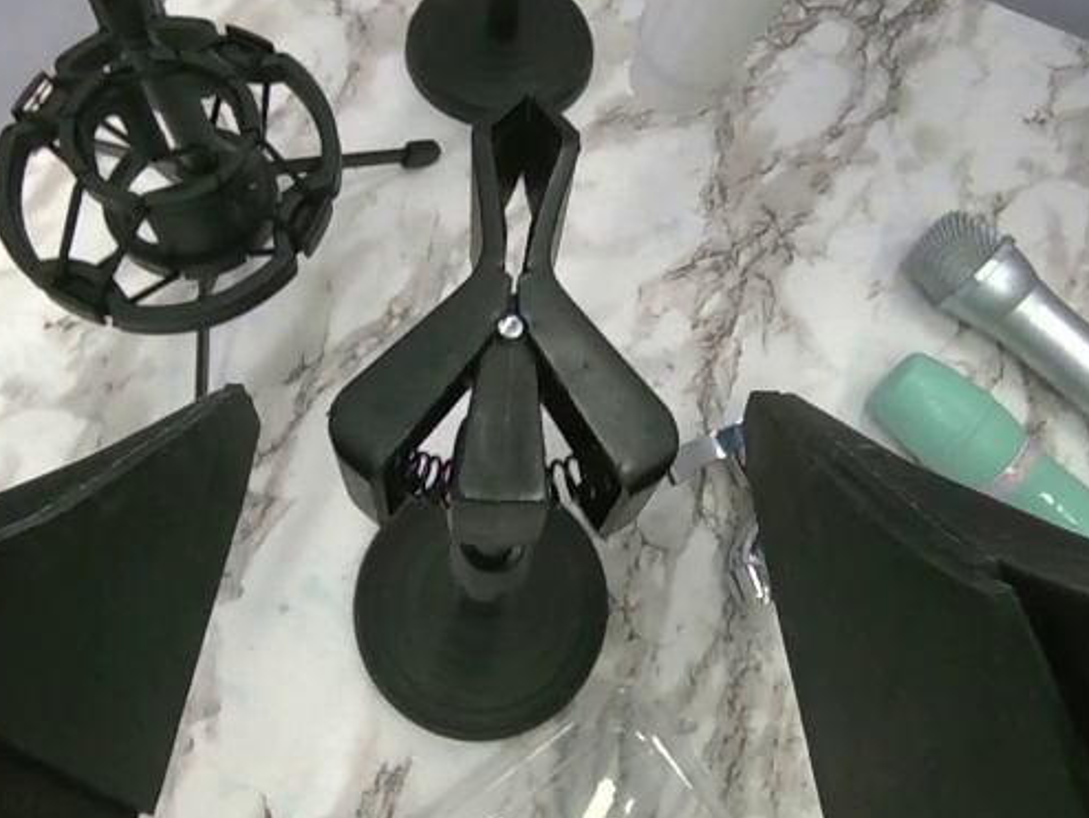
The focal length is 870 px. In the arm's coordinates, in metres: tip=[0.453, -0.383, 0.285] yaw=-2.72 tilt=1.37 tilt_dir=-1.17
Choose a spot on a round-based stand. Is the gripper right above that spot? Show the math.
Round-based stand: pixel (475, 671)
Spot straight below the gripper: (504, 416)
Gap right in the picture ≈ -0.004 m
Gap up in the picture ≈ -0.017 m
Picture right, in the arm's axes = (cos(yaw), sin(yaw)) = (cos(-2.72), sin(-2.72)) = (-0.912, -0.409)
Picture up, in the arm's axes = (-sin(yaw), cos(yaw)) = (0.409, -0.912)
Move = gap right × picture right + gap up × picture up = -0.004 × (-0.912, -0.409) + (-0.017) × (0.409, -0.912) = (-0.003, 0.017) m
Goal = tip + move = (0.453, -0.383) + (-0.003, 0.017) = (0.450, -0.366) m
Distance to move = √((-0.003)² + 0.017²) = 0.017 m
Lined up (within 0.02 m)? 0.017 < 0.02, so yes
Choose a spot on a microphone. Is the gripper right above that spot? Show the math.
Microphone: pixel (968, 270)
Spot straight below the gripper: (504, 416)
Gap right in the picture ≈ 0.237 m
Gap up in the picture ≈ 0.167 m
Picture right, in the arm's axes = (cos(yaw), sin(yaw)) = (cos(-2.72), sin(-2.72)) = (-0.912, -0.409)
Picture up, in the arm's axes = (-sin(yaw), cos(yaw)) = (0.409, -0.912)
Move = gap right × picture right + gap up × picture up = 0.237 × (-0.912, -0.409) + 0.167 × (0.409, -0.912) = (-0.148, -0.249) m
Goal = tip + move = (0.453, -0.383) + (-0.148, -0.249) = (0.305, -0.632) m
Distance to move = √((-0.148)² + (-0.249)²) = 0.290 m
Lined up (within 0.02 m)? 0.290 ≥ 0.02, so no
